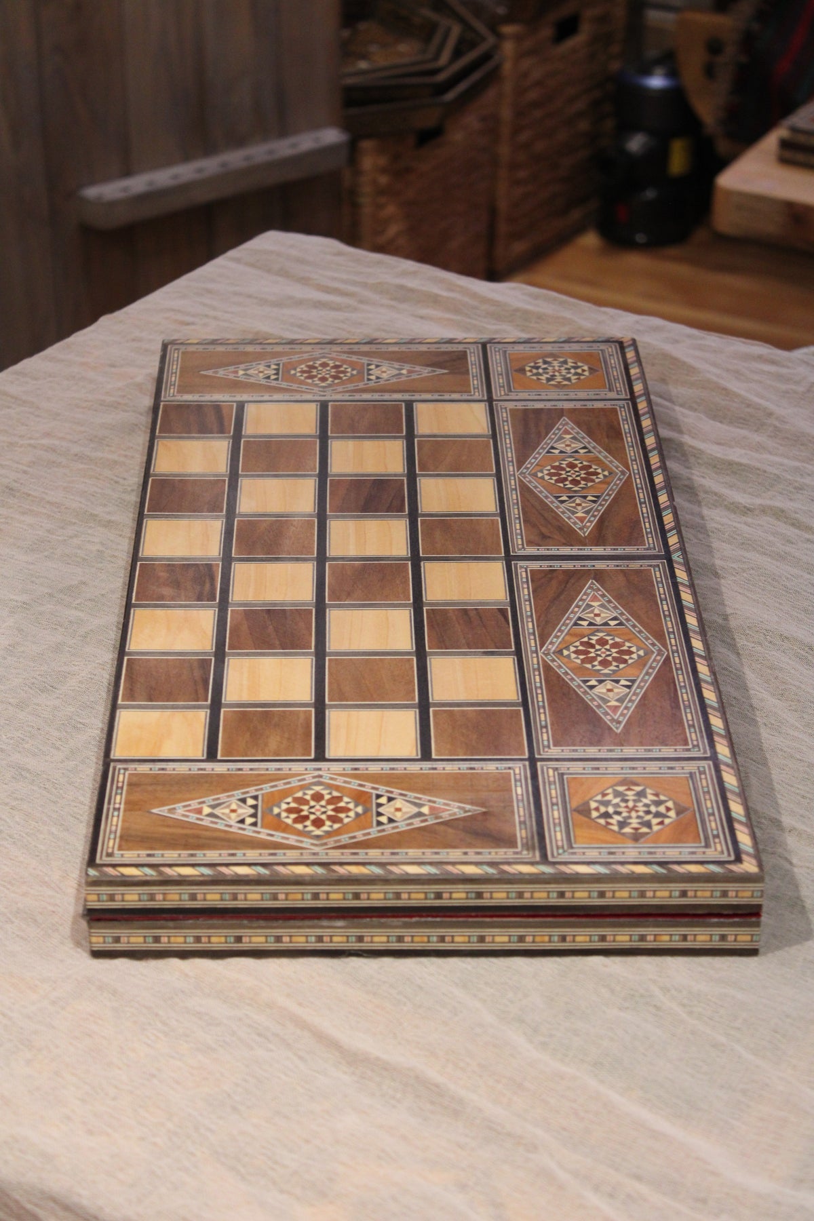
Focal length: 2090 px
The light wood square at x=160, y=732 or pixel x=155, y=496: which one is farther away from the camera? pixel x=155, y=496
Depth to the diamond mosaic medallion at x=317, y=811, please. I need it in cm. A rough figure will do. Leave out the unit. 81
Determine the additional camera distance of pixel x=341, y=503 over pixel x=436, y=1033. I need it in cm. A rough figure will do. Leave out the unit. 20
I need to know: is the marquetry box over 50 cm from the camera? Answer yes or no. Yes.
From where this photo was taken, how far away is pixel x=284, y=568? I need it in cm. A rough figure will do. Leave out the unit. 94
